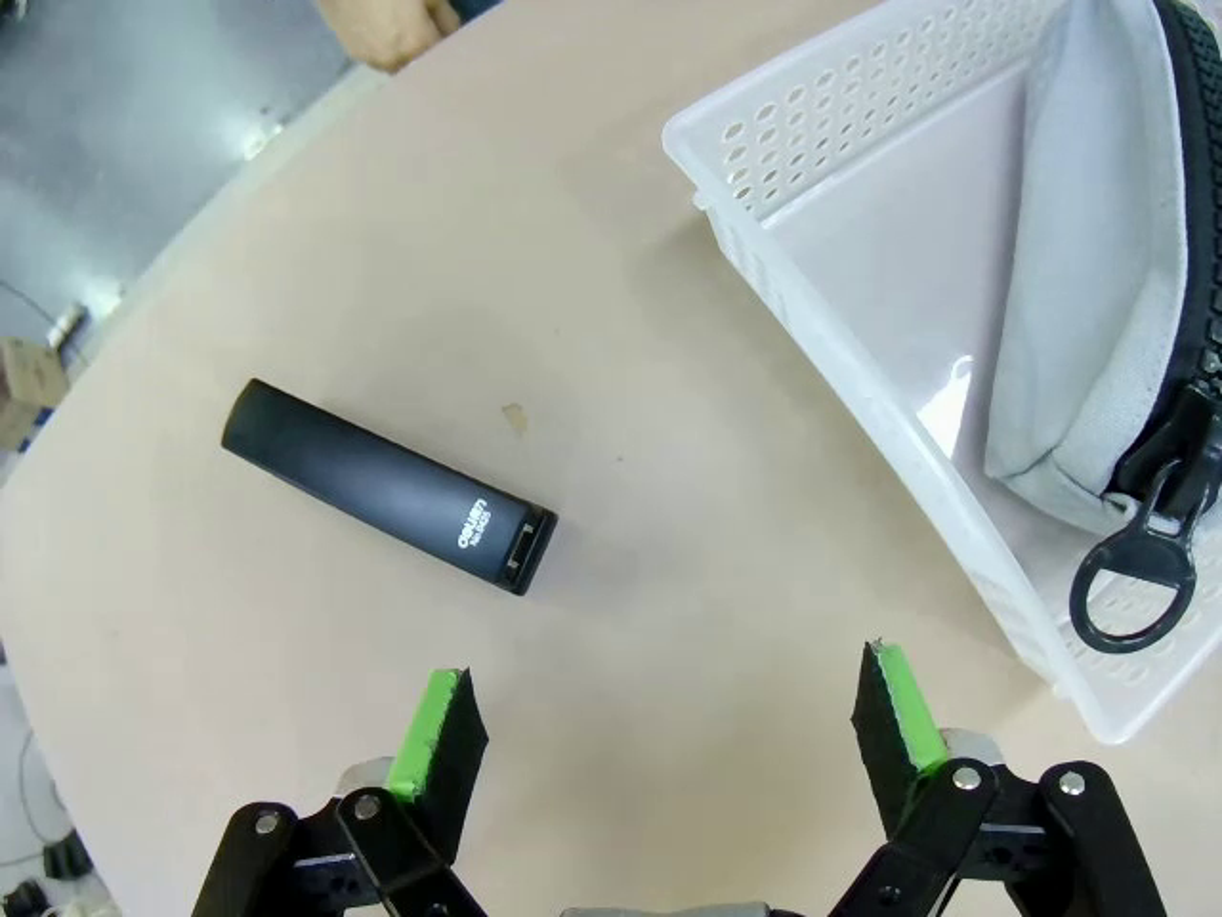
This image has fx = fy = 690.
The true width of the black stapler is 2.8cm.
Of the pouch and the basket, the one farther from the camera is the basket.
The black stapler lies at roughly 21.9cm from the camera.
